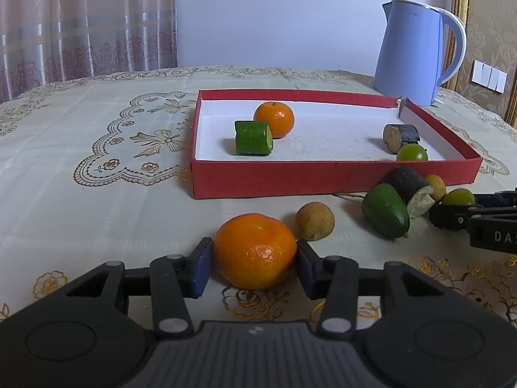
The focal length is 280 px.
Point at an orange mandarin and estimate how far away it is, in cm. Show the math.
Location: (256, 250)
Opposite edges: (214, 240), (292, 263)
Size in the image = sqrt((292 - 214)^2 + (263 - 240)^2) = 81 px
Physical size: about 4.0 cm
Distance from the camera = focal length * physical size / size in the image = 280 * 4.0 / 81 = 13.8 cm
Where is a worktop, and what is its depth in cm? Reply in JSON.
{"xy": [77, 210], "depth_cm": 18.8}
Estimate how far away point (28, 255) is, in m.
0.14
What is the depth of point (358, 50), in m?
1.04
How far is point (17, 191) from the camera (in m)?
0.20
